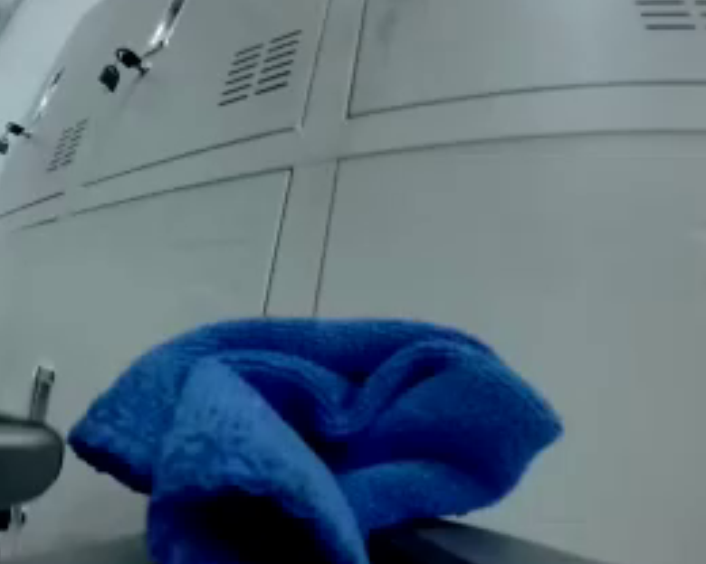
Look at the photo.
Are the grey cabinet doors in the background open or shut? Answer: They are shut.
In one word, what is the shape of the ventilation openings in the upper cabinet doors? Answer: Slots
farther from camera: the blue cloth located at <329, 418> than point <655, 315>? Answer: No
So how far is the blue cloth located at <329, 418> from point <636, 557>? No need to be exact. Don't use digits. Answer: Five inches
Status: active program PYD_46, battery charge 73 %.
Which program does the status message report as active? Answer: Program PYD_46.
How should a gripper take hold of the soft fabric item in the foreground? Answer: Pinch a raised fold gently.
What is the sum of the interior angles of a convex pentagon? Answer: The interior angles of a convex pentagon add up to 540 degrees.
